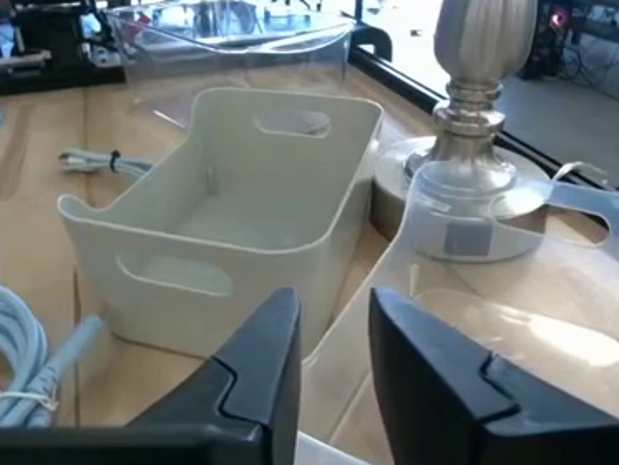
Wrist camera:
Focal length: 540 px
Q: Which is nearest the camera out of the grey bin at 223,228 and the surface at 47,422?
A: the surface at 47,422
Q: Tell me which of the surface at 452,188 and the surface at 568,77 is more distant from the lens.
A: the surface at 568,77
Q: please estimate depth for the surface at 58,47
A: 25.6in
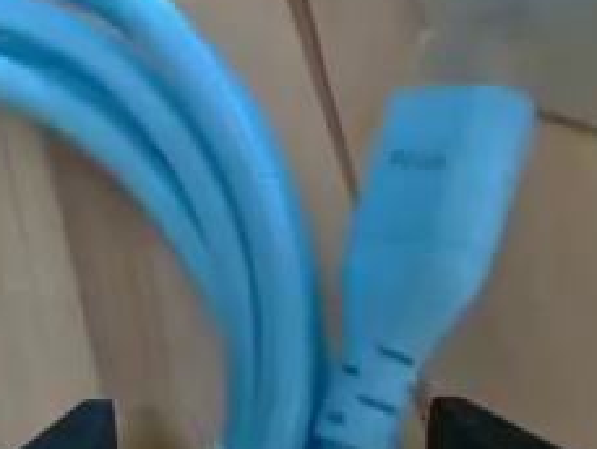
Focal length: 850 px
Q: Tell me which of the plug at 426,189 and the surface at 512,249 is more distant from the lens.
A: the surface at 512,249
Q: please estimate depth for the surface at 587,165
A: 5.2in
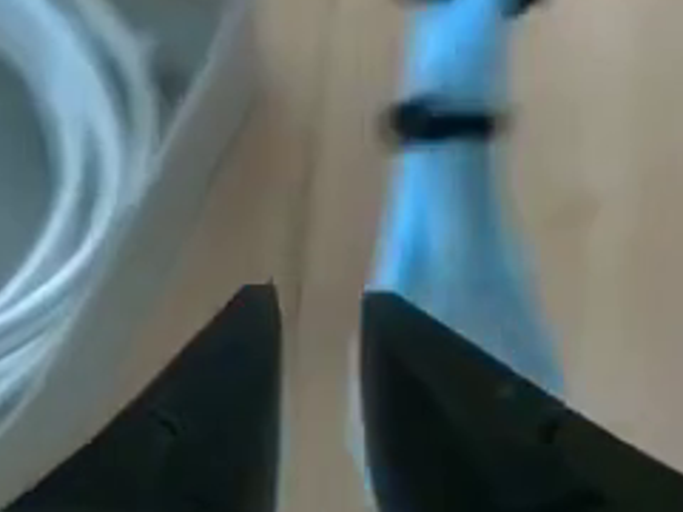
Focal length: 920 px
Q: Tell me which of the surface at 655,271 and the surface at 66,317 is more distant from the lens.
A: the surface at 655,271
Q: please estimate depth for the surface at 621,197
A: 11.0in
